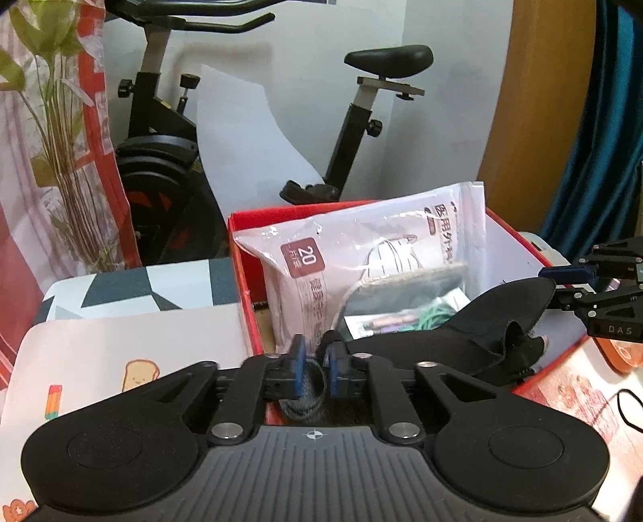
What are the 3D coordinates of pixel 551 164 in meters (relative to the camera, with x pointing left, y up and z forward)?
(-0.652, 0.295, 0.601)

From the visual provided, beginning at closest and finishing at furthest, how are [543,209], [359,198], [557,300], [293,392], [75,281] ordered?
[293,392]
[557,300]
[75,281]
[543,209]
[359,198]

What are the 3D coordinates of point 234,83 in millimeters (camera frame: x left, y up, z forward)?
(236, 549, 731)

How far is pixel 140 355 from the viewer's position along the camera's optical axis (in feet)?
0.904

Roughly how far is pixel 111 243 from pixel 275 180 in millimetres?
452

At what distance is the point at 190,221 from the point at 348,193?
68.5 centimetres

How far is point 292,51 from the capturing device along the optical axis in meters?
0.814

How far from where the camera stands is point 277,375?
99mm

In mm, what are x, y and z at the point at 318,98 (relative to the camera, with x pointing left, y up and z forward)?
(-11, 609, 939)

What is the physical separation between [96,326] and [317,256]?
285 mm

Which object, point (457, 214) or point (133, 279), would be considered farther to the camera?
point (133, 279)

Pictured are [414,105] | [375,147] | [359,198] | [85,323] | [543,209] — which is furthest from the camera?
[359,198]

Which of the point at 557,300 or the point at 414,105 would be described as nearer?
the point at 557,300

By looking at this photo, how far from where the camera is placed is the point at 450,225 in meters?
0.313

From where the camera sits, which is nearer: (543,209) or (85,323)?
(85,323)

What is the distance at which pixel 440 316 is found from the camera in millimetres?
263

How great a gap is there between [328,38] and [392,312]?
0.994 metres

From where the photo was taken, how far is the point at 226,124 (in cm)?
71.8

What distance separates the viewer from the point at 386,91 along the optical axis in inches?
38.36

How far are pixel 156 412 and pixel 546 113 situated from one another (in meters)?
0.856

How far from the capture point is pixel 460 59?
0.608 meters

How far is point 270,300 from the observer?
0.249m

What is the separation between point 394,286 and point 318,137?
909 millimetres
